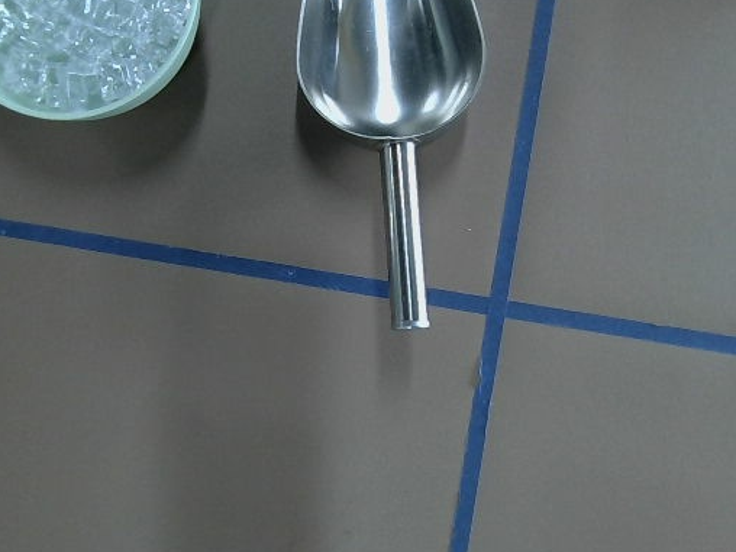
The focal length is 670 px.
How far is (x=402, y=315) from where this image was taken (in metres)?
0.325

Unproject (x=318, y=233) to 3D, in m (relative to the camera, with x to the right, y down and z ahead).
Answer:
(-0.029, -0.024, 0.381)

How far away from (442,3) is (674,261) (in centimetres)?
19.2

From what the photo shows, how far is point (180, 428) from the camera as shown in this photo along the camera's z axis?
1.246 ft

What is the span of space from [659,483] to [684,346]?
77mm

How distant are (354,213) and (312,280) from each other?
0.045 m

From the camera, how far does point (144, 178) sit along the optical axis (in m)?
0.382

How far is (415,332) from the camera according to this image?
0.380 metres

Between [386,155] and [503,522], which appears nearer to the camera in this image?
[386,155]

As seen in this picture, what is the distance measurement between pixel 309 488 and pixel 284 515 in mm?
20

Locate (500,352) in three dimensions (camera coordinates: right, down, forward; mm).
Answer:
(74, 43, 380)

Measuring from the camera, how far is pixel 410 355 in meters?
0.380

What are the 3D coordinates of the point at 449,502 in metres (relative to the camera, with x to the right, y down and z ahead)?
(0.045, 0.126, 0.379)

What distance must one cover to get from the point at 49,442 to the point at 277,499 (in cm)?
13.4

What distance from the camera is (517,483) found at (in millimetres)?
379

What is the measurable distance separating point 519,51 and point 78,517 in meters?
0.365

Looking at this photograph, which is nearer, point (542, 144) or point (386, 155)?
point (386, 155)

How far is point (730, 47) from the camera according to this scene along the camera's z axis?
1.253ft

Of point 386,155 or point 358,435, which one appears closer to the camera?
point 386,155

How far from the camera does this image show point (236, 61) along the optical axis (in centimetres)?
38.2

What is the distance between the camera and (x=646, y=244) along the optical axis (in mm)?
381
